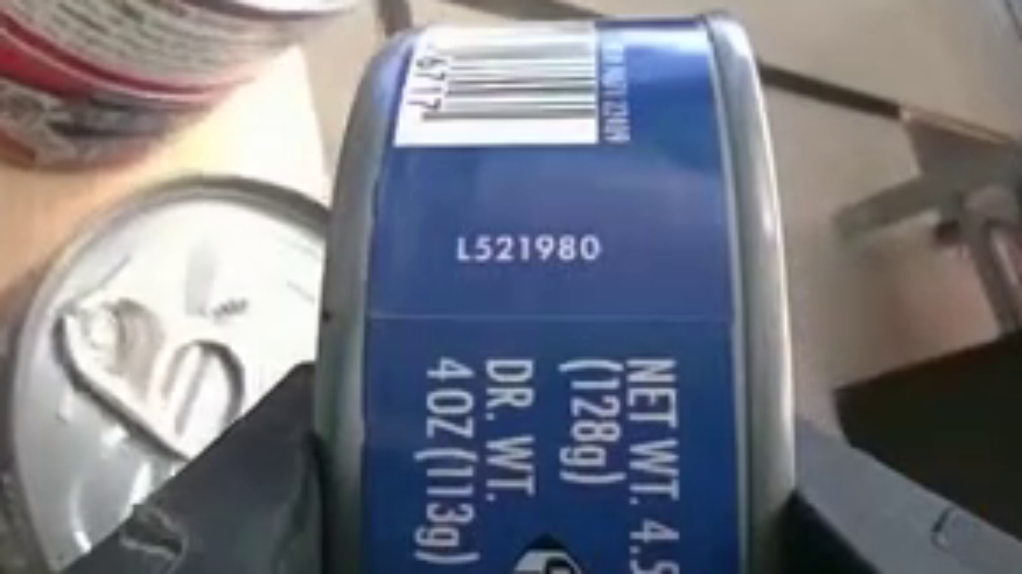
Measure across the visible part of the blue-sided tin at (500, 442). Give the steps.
Physical size ≈ 3.4 cm
Opposite edges: (320, 442), (792, 442)
Size in pixels = 792 - 320 = 472 px
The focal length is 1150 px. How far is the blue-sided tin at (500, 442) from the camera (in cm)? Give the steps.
Distance from the camera = focal length × physical size / size in pixels = 1150 × 3.4 / 472 = 8.3 cm
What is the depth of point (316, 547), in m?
0.079
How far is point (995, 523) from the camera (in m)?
2.161
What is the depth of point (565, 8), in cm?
233.6
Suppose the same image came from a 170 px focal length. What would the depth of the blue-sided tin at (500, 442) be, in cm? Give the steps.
Distance from the camera = focal length × physical size / size in pixels = 170 × 3.4 / 472 = 1.2 cm
